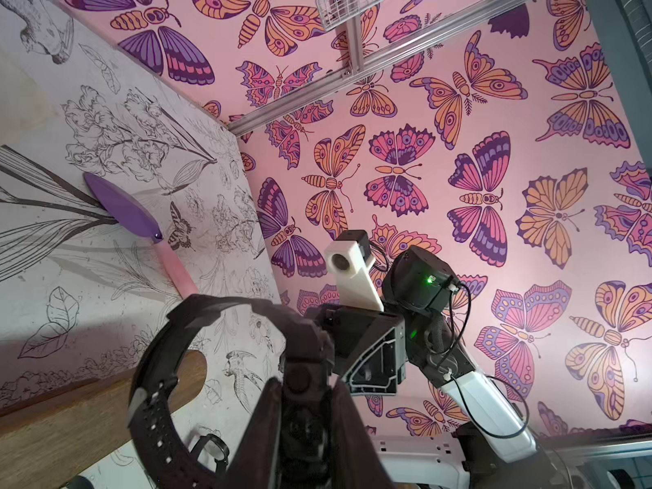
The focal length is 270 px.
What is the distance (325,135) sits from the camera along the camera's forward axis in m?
0.812

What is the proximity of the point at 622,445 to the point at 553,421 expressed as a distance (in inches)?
4.69

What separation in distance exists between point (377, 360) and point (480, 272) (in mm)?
592

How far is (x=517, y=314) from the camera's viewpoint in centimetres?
73.6

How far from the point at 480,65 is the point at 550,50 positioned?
151 millimetres

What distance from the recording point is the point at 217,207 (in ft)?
1.991

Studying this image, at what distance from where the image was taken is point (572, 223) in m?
0.705

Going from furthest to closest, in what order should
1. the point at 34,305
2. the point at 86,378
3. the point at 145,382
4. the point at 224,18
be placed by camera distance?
1. the point at 224,18
2. the point at 86,378
3. the point at 34,305
4. the point at 145,382

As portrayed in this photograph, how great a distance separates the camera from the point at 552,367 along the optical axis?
72.7cm

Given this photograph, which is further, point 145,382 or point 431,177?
point 431,177

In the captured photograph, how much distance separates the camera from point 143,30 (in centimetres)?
45.5

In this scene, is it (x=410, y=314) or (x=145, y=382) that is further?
(x=410, y=314)

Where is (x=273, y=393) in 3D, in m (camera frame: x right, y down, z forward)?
(-0.015, 0.040, 0.078)

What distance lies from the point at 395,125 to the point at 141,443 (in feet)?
2.682

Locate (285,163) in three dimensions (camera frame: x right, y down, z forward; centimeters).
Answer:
(-12.8, -23.5, 83.8)

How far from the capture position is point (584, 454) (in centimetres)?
69.8

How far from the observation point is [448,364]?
0.369 m

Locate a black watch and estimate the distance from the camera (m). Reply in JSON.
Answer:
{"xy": [153, 415], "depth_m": 0.107}
